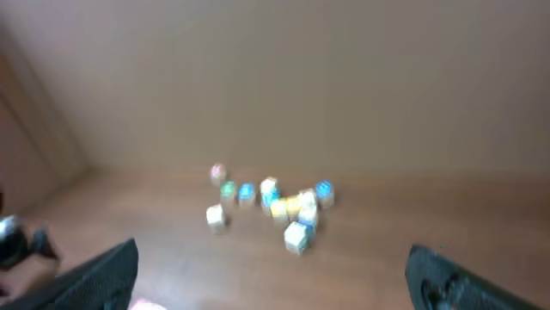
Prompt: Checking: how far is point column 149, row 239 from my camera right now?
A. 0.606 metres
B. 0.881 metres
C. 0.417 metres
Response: A

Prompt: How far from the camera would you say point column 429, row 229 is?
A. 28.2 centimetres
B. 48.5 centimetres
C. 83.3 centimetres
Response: B

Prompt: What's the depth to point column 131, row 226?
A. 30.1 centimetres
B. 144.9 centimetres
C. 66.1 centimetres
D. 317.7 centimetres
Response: C

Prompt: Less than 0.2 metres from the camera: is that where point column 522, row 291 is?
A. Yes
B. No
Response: B

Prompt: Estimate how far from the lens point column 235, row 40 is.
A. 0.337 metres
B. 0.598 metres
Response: B

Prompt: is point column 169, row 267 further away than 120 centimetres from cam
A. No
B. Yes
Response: A

